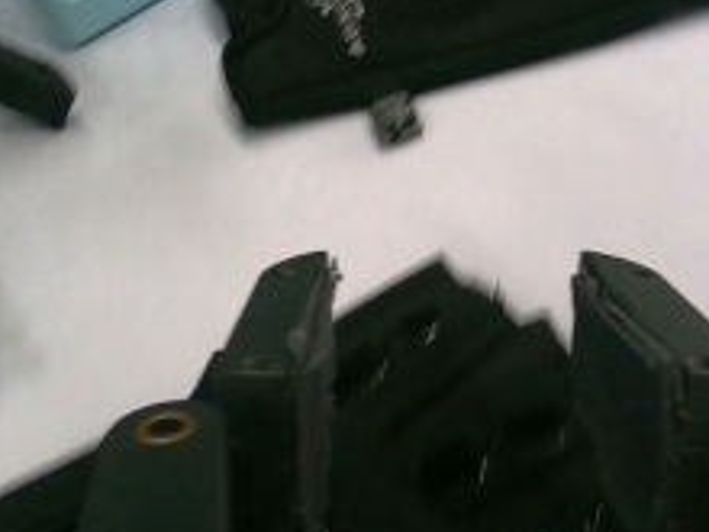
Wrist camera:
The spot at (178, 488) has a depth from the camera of 6.1 centimetres.
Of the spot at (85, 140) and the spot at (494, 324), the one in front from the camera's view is the spot at (494, 324).
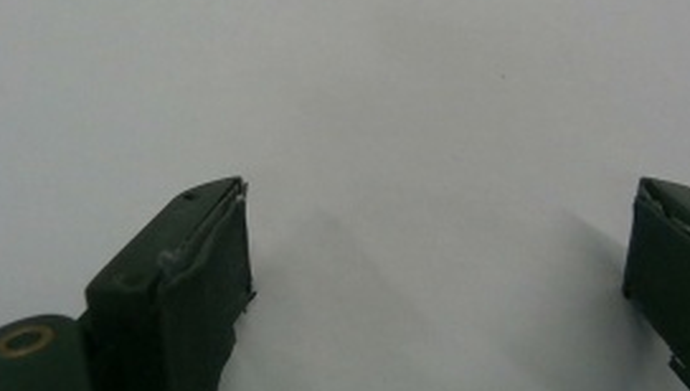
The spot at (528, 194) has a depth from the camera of 11.2 centimetres.
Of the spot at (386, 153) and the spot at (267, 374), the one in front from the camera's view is the spot at (267, 374).
